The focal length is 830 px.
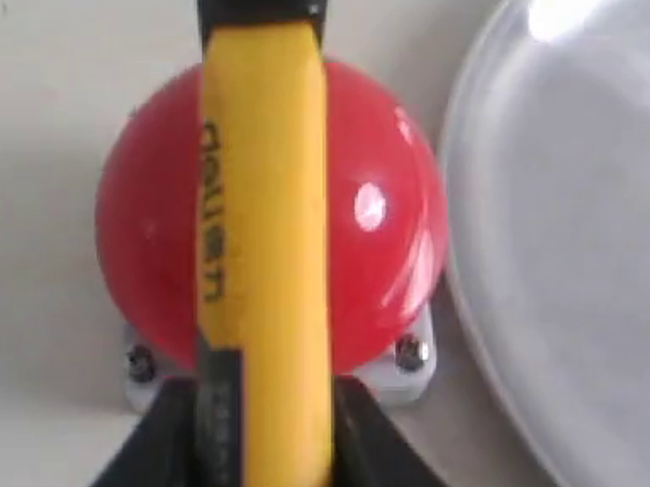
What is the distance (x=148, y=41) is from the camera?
0.302 meters

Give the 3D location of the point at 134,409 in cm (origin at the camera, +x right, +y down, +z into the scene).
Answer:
(-5.6, 4.9, 24.3)

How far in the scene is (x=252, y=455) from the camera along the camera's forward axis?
8.6 cm

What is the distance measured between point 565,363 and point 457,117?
8.6 centimetres

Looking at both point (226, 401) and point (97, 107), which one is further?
point (97, 107)

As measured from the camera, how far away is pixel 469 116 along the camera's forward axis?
11.14 inches

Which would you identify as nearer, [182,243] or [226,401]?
[226,401]

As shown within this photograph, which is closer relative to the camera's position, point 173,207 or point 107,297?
point 173,207

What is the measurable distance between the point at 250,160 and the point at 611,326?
199 mm

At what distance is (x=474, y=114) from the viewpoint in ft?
0.930

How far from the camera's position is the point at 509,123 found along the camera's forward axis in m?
0.287

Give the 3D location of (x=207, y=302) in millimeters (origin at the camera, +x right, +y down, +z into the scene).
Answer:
(-13, 6, 90)

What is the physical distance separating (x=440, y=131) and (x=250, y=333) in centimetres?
21.0

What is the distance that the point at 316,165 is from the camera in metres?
0.093

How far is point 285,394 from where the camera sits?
8.7 cm

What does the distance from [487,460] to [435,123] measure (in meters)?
0.115

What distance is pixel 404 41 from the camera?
0.310 m
